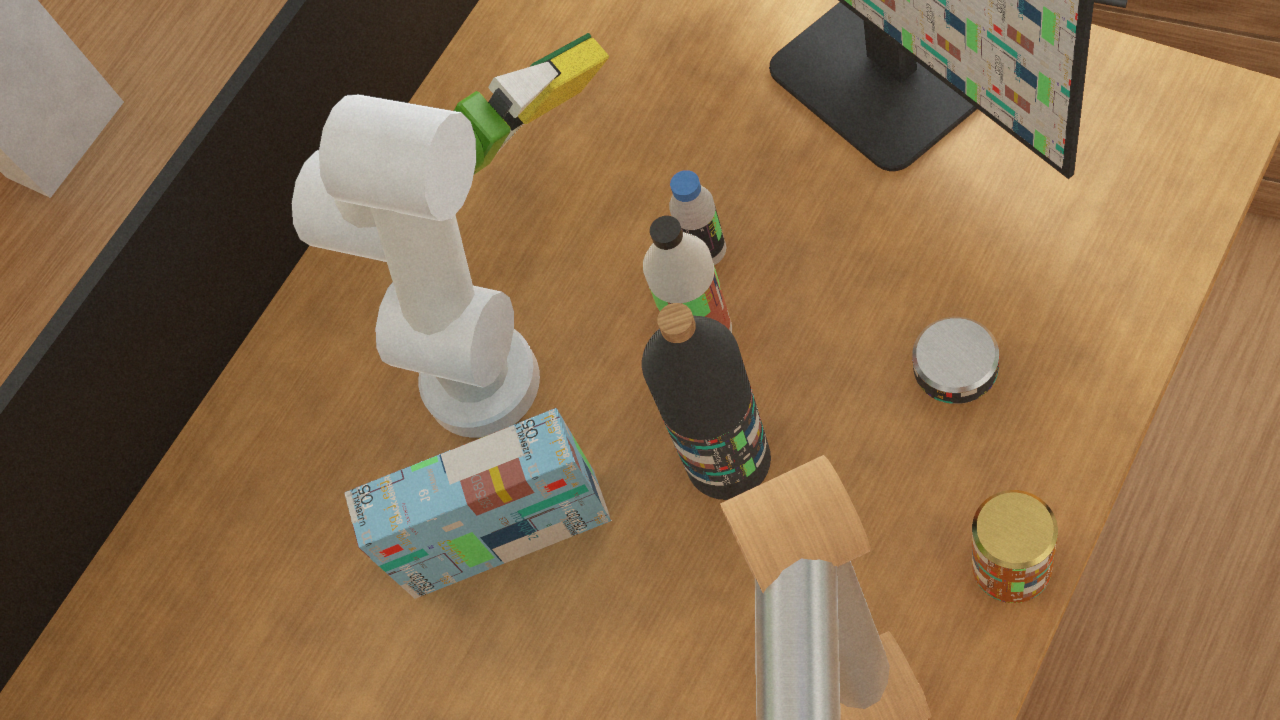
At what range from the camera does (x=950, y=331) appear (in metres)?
1.49

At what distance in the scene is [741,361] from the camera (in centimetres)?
131.1

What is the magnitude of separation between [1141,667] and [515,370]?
1.09 m

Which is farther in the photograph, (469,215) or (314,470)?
(469,215)

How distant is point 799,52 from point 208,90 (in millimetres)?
1619

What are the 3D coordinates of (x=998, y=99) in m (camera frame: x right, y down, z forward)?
(0.357, -0.259, 1.476)

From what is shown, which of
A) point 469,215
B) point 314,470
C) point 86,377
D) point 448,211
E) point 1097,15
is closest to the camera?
point 448,211

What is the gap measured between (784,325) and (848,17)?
39.9 cm

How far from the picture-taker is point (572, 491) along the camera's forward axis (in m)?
1.42

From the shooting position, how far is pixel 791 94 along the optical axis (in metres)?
1.69

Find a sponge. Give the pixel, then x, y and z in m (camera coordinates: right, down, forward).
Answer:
(571, 78), at (-0.072, -0.297, 1.561)

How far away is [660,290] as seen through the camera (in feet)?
4.74

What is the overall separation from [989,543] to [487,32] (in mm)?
913

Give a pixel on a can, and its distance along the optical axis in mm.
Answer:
(955, 360), 1474 mm

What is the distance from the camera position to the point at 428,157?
1269 mm

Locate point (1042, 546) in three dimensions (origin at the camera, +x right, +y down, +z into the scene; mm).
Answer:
(353, 163, 1298)

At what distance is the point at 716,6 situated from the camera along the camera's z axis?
1.77 metres

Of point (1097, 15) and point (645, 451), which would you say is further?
point (1097, 15)

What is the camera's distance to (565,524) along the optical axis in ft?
4.85
